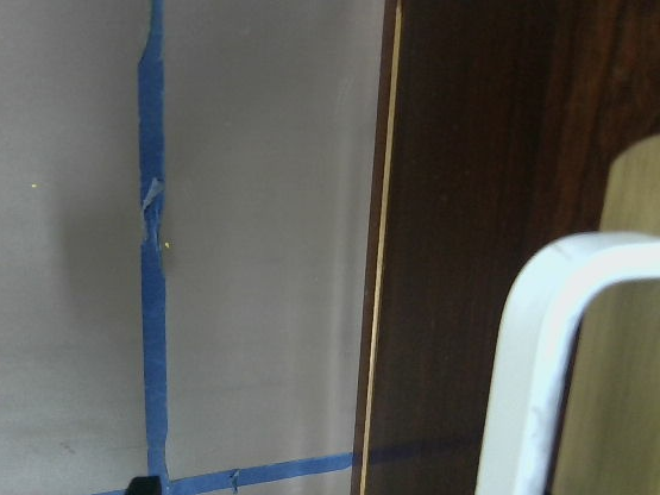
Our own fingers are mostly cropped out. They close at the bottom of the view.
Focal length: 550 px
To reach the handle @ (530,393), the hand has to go right.
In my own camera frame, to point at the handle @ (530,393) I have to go up.
